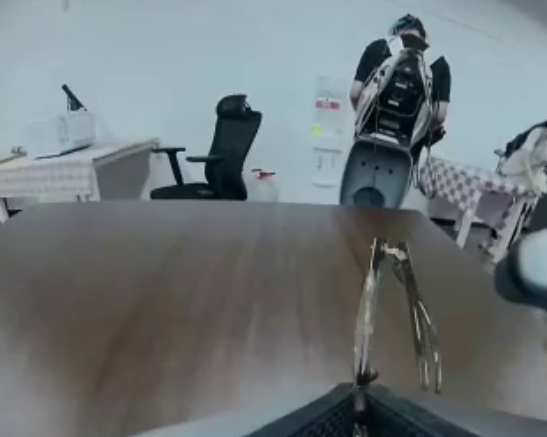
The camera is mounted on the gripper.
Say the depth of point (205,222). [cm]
Roughly 61.3 cm.
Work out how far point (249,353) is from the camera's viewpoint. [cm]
About 28.1 cm from the camera.
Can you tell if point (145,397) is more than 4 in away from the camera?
Yes.
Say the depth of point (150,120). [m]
Around 2.361 m.
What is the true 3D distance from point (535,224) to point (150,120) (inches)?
Somewhere around 122.5 in.
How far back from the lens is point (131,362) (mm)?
Looks like 274 mm.
